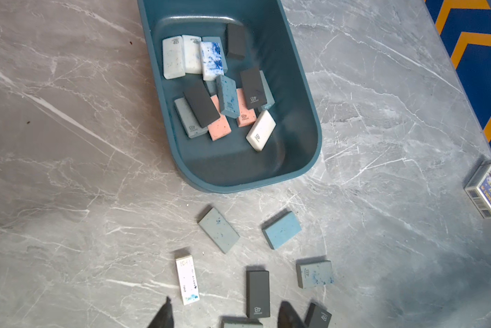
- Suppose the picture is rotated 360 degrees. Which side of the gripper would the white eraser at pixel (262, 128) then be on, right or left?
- Right.
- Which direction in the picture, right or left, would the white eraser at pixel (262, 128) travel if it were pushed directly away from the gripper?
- Right.
